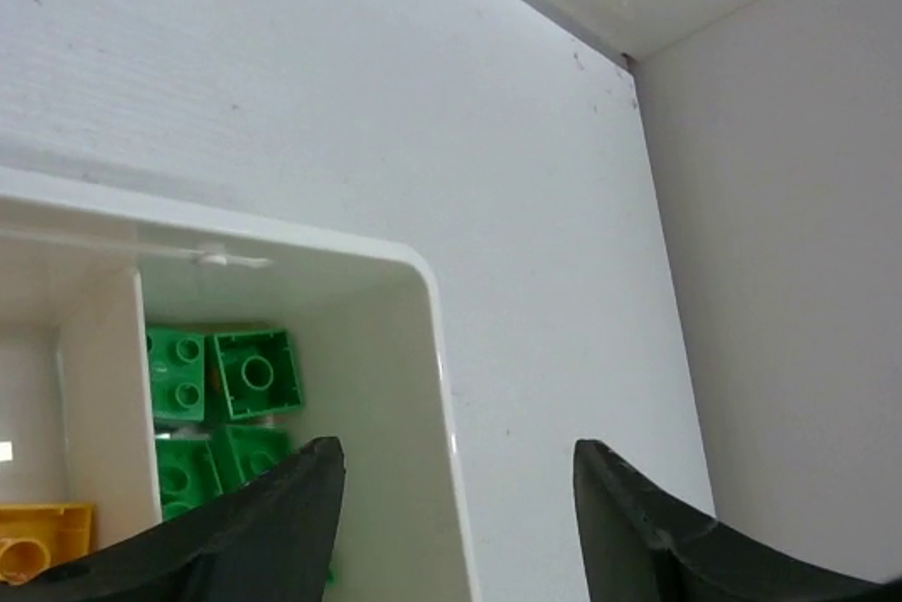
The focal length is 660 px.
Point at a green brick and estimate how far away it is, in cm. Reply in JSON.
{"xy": [176, 351], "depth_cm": 22.2}
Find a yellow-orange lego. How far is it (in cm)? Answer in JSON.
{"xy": [4, 542], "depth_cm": 17.6}
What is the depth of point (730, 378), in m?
0.625
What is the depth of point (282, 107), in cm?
30.8
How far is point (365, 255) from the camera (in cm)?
20.6
